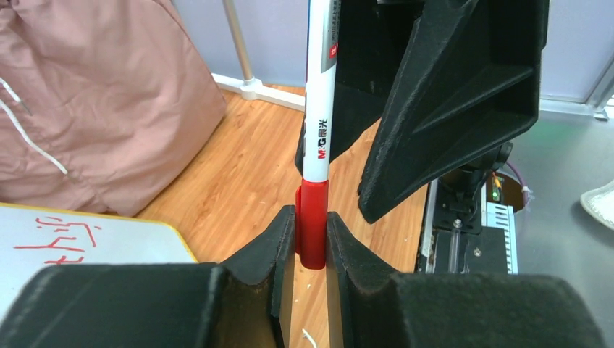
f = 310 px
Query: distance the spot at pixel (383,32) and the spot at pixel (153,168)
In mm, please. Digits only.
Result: 495
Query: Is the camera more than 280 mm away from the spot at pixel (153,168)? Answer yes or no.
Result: Yes.
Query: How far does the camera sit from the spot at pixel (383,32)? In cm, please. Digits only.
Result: 15.1
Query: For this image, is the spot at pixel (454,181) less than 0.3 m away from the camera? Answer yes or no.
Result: No.
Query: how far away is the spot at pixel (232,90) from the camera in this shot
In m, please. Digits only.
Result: 0.809
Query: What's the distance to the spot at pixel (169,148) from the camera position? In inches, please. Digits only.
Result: 21.2
